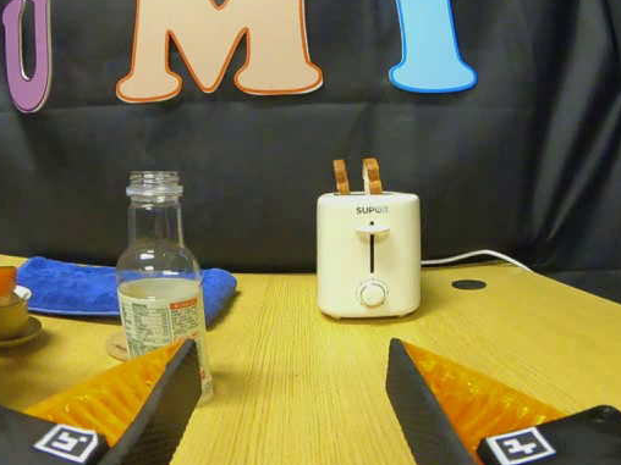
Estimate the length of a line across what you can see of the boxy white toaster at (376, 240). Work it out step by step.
True size ≈ 12.3 cm
Opposite edges: (317, 240), (419, 240)
Size in pixels = 419 − 317 = 102 px
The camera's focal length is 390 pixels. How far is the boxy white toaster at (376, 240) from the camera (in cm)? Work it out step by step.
Depth = focal length × true size ÷ size in pixels = 390 × 12.3 ÷ 102 = 47.0 cm
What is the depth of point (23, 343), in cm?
30.7
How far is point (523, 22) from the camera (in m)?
0.629
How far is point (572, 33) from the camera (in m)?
0.609
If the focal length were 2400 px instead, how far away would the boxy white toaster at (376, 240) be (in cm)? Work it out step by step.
Depth = focal length × true size ÷ size in pixels = 2400 × 12.3 ÷ 102 = 289.4 cm
